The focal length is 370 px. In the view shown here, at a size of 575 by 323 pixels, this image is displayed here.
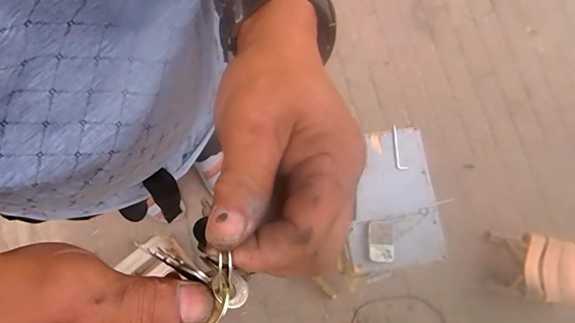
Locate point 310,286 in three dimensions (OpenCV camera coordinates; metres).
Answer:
(0.072, 0.424, 1.291)

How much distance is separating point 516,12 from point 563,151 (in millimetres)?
576

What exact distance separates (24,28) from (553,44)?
1.865 meters

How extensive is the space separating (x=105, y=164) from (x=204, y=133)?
0.237 metres

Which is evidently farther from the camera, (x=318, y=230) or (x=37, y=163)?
(x=37, y=163)

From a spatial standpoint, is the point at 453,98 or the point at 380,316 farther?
the point at 453,98

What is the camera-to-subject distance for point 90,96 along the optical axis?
202mm

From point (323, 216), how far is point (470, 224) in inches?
55.32

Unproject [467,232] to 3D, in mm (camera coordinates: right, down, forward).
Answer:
(625, 250, 1405)

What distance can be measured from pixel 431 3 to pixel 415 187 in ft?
3.118

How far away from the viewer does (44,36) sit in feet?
0.550

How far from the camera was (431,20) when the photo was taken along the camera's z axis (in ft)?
5.003

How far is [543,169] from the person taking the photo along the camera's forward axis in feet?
4.824

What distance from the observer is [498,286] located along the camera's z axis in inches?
53.79

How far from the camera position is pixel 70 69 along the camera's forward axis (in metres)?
0.187

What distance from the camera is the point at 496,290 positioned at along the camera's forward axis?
1.365m

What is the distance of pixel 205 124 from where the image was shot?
1.491ft

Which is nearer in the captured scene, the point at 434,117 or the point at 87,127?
the point at 87,127

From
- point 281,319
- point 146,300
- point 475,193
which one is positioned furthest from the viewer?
point 475,193

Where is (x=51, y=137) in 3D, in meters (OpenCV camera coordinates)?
(-0.135, -0.013, 0.200)

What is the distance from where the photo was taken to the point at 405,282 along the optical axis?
4.430ft

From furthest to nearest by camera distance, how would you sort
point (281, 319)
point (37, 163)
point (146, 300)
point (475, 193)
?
point (475, 193) > point (281, 319) > point (37, 163) > point (146, 300)

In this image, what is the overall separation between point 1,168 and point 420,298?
1.370 m
